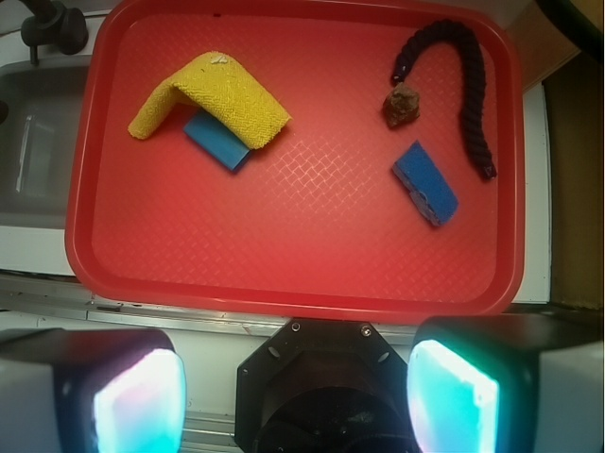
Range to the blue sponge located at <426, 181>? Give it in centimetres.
26.6cm

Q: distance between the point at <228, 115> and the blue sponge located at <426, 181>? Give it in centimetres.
17.7cm

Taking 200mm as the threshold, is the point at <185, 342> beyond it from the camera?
yes

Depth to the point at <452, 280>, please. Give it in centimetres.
28.2cm

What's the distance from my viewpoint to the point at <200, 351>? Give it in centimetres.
28.3cm

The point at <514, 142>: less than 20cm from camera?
no

